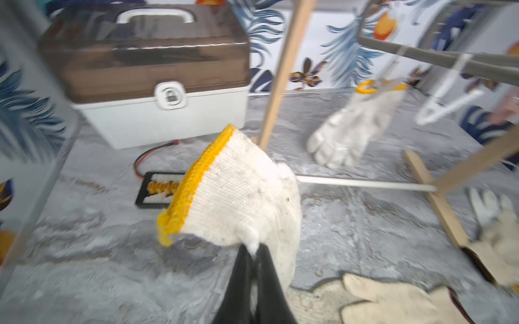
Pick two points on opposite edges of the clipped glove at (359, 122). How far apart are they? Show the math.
Physical size ~ 9.5 cm
Opposite edges: (342, 108), (378, 137)
Apparent size = sqrt((378 - 342)**2 + (137 - 108)**2) = 46 px
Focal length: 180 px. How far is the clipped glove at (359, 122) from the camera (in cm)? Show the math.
Distance from the camera = focal length * physical size / apparent size = 180 * 9.5 / 46 = 37.2 cm
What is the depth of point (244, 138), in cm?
11.7
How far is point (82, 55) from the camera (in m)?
0.27
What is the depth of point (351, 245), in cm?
34.3
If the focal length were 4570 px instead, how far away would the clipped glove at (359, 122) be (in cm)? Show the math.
Distance from the camera = focal length * physical size / apparent size = 4570 * 9.5 / 46 = 943.8 cm
